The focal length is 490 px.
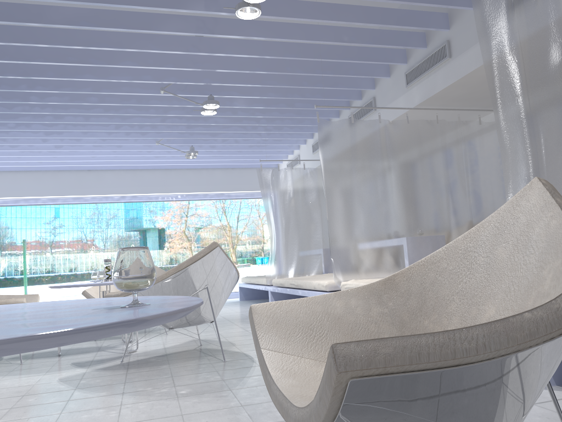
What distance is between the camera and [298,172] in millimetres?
6631

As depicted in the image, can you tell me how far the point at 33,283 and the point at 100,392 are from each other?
8.31 meters

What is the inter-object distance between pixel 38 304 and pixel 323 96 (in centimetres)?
498

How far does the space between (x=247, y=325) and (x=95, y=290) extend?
153cm

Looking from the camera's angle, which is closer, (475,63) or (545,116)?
(545,116)

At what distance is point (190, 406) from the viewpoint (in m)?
2.10

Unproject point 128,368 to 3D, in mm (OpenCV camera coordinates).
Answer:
(-959, 986, 3052)

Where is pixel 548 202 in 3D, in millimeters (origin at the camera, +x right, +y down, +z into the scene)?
(625, -20, 1137)

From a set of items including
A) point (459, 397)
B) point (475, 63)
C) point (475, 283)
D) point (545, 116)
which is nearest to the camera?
point (459, 397)

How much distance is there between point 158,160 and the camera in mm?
8543

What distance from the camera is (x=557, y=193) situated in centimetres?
117

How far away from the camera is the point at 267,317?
1.42 metres

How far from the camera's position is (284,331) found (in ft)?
4.54

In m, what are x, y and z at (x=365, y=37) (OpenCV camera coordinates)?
(0.75, -1.53, 4.30)

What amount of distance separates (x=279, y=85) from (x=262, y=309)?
4.06 meters

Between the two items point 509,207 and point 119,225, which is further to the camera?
point 119,225

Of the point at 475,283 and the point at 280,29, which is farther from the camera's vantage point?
the point at 280,29

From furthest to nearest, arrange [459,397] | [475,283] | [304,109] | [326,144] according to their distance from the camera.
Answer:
[304,109] → [326,144] → [475,283] → [459,397]

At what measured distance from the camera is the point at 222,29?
3954 millimetres

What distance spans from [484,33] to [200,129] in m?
4.86

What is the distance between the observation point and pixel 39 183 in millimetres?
8329

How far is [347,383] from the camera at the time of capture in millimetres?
660
